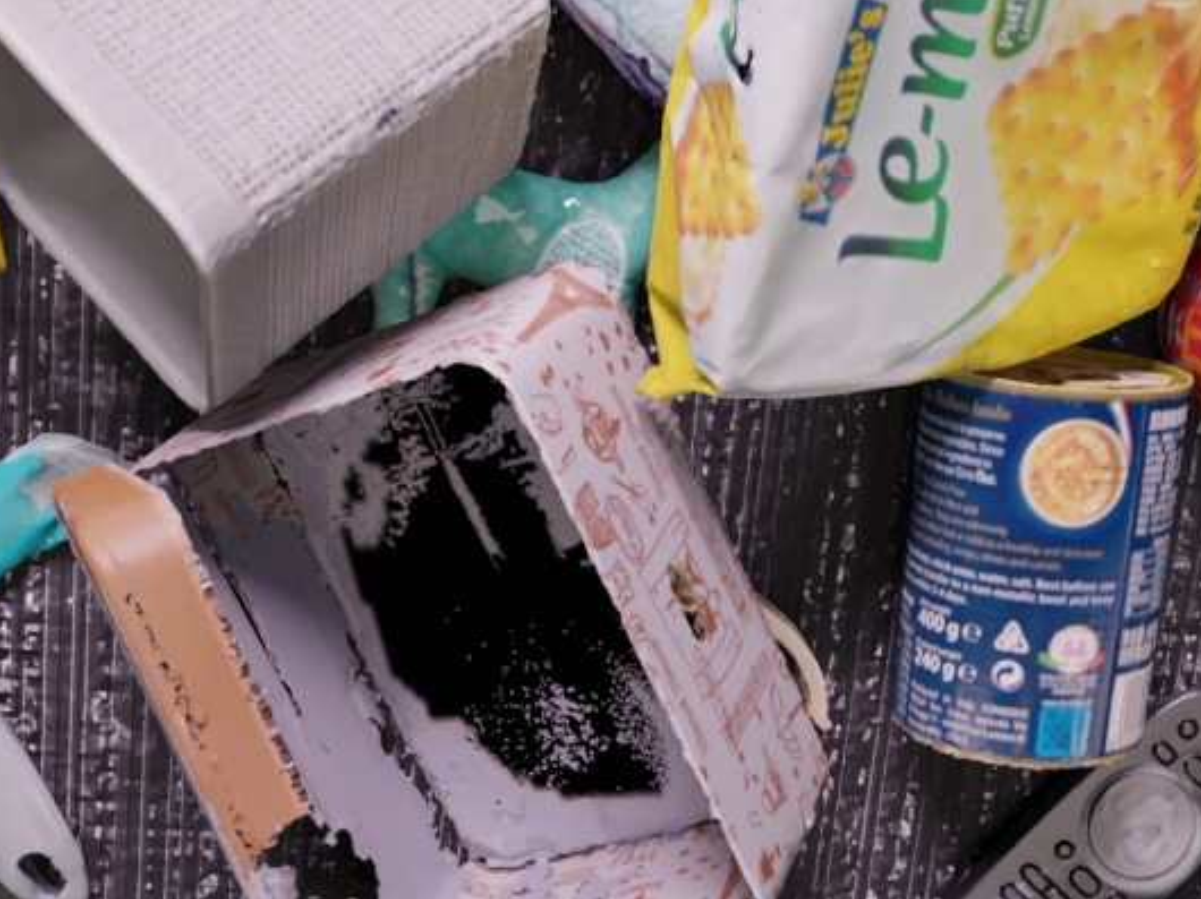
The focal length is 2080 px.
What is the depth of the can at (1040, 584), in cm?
59.9
